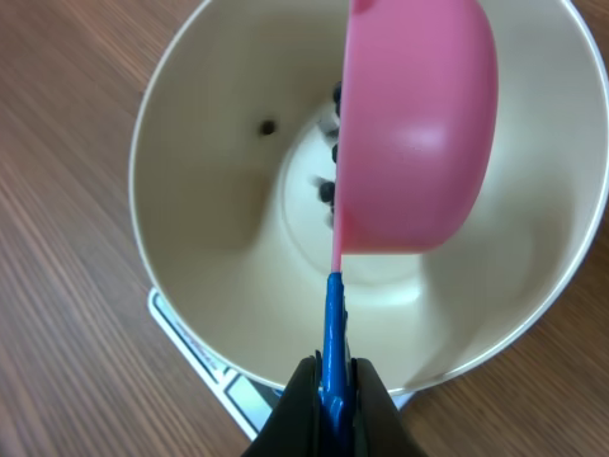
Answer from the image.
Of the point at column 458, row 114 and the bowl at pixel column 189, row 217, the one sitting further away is the bowl at pixel column 189, row 217.
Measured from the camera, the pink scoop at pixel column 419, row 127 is 3.5 inches away.
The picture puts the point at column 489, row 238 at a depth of 6.6 inches.
